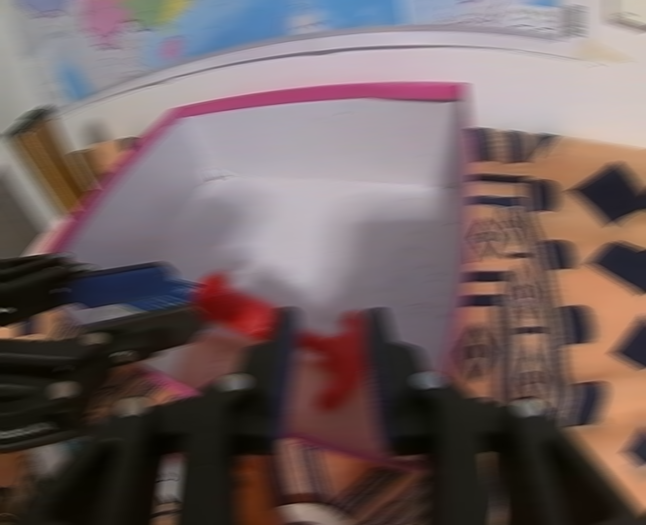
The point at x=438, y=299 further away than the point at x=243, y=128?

No

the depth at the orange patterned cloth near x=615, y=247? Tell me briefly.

0.210 metres, roughly.

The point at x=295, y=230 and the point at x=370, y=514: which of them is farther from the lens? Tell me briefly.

The point at x=295, y=230 lies farther out.

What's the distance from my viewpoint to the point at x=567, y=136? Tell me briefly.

Close to 0.225 metres.

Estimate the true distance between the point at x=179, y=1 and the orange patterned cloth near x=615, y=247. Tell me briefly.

Estimated: 0.497 metres.

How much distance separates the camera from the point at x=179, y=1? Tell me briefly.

Maybe 0.257 metres.

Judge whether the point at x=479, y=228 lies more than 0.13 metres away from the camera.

Yes

